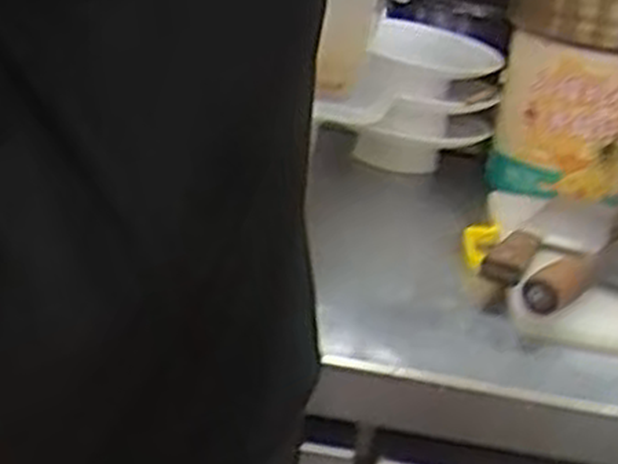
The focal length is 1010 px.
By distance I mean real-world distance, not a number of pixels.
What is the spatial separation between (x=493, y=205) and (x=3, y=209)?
84.5 cm

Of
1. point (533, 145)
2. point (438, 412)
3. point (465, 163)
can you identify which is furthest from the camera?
point (465, 163)

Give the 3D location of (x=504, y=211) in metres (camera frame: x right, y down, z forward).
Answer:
(0.194, -0.021, 0.995)

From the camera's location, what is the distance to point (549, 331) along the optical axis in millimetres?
722

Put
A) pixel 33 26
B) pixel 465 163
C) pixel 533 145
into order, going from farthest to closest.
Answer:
pixel 465 163 → pixel 533 145 → pixel 33 26

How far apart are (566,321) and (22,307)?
1.989 ft

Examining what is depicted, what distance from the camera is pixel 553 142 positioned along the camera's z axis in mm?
1036

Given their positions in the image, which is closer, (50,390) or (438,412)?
(50,390)

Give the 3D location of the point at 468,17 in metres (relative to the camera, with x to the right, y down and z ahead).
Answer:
(0.212, -0.284, 1.343)

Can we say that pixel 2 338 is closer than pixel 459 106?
Yes

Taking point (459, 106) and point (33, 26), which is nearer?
point (33, 26)

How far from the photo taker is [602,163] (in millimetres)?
1053

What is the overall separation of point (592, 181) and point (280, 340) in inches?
31.71

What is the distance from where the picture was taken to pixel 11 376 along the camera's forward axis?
0.649 feet

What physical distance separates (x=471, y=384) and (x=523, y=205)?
0.396 meters

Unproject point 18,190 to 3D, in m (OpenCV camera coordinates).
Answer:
(-0.055, -0.008, 0.198)

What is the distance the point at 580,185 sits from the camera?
1.053 m

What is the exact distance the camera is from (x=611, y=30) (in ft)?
3.322

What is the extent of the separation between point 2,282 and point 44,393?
0.023 metres

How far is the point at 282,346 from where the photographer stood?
1.041 ft

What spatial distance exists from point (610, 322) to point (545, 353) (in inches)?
3.68

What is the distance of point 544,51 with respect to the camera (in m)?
1.039

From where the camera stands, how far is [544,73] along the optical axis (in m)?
1.034
